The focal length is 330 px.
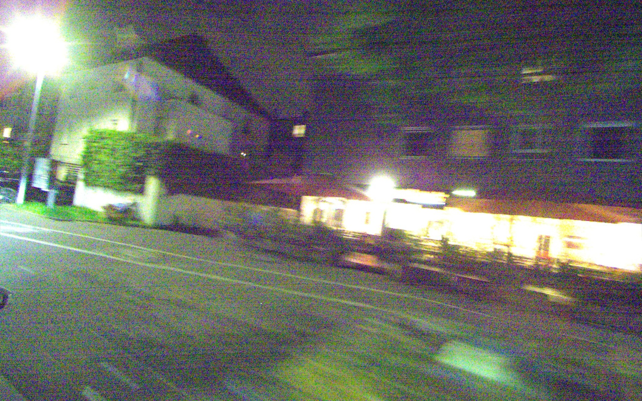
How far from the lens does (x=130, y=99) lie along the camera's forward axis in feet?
56.0

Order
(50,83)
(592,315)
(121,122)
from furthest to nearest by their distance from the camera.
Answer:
1. (50,83)
2. (121,122)
3. (592,315)

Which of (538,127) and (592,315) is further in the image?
(592,315)

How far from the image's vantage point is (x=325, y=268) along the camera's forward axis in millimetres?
9349

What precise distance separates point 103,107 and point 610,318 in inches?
898

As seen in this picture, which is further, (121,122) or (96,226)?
(121,122)

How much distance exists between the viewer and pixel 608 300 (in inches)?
279

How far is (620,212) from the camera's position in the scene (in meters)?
9.11

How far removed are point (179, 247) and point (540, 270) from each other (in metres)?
8.97

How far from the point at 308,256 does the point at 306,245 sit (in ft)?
1.48

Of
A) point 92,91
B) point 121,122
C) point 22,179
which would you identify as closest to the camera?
point 22,179

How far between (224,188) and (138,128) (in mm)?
5485

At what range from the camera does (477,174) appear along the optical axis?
43.1 feet

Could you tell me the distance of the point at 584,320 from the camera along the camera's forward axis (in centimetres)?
733

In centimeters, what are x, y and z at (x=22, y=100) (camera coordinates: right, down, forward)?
(-2290, -806, 2522)

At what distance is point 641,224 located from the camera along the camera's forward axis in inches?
414

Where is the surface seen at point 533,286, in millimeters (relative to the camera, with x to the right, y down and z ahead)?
(1799, 632, 2819)

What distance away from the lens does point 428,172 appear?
554 inches

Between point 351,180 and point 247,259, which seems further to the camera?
point 351,180

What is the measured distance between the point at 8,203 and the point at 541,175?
18.1 metres

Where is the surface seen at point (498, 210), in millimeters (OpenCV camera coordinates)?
(6495, 35, 12202)

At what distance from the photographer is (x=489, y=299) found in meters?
8.17

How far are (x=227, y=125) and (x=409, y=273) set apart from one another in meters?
15.1
